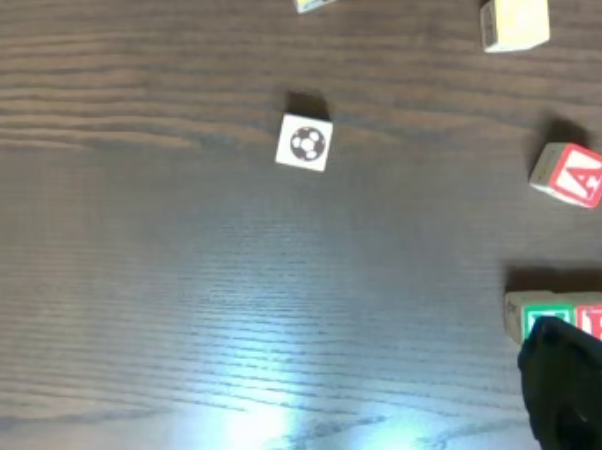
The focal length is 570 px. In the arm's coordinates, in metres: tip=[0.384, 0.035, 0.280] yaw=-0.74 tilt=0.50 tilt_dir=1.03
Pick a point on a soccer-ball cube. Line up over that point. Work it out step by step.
Soccer-ball cube: at (307, 143)
Spot straight below the gripper: (281, 212)
Offset right in the image ≈ 0.016 m
Offset up in the image ≈ 0.045 m
Image right, in the arm's axes = (cos(yaw), sin(yaw)) = (cos(-0.74), sin(-0.74)) = (0.738, -0.674)
Image up, in the arm's axes = (-sin(yaw), cos(yaw)) = (0.674, 0.738)
Move = offset right × image right + offset up × image up = 0.016 × (0.738, -0.674) + 0.045 × (0.674, 0.738) = (0.042, 0.022) m
Target = tip + move = (0.384, 0.035) + (0.042, 0.022) = (0.426, 0.057) m
Length of the move = √(0.042² + 0.022²) = 0.047 m
Lined up before the move (within 0.02 m)? 0.047 ≥ 0.02, so no
